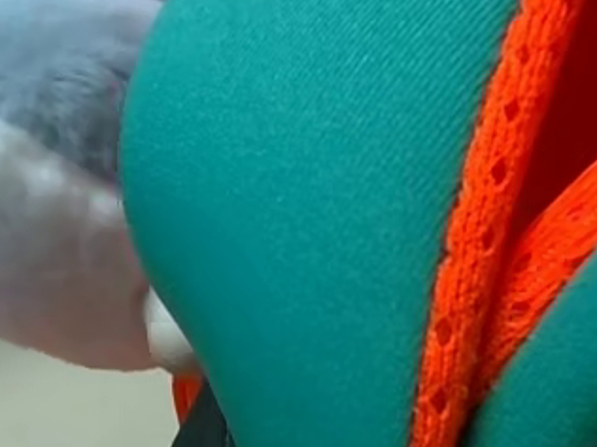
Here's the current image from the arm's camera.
measured depth of the teal strap at <308, 217> (centimetres)	7
spatial distance pixel <280, 430> to the teal strap at <308, 217> (centimetres)	2
pixel <269, 17> range from camera (centimetres)	7
depth to pixel <233, 357> (centimetres)	7
pixel <563, 264> z distance from camera (centimetres)	6
